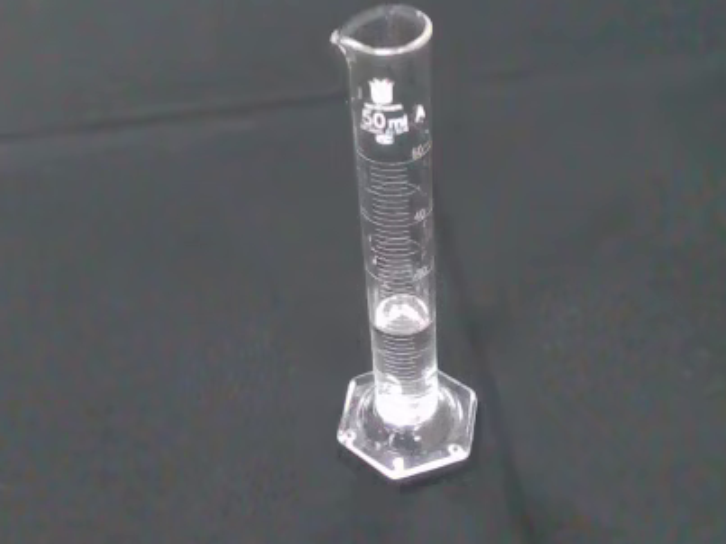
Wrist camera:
Q: Check if the graduated cylinder at pixel (397, 240) is closer to camera than the point at (323, 290). Answer yes or no.
A: yes
Q: What is the Euclidean distance between the graduated cylinder at pixel (397, 240) and the point at (323, 290)?
A: 153 millimetres
Q: Estimate the distance between the camera and the point at (60, 391).
A: 503 millimetres
Q: distance camera the point at (139, 310)
A: 537 millimetres
Q: Could you check if the point at (399, 53) is closer to the camera than 240 millimetres? Answer yes or no.
A: no
Q: For the log: distance between the point at (258, 454) and the point at (60, 391)?
A: 102 millimetres
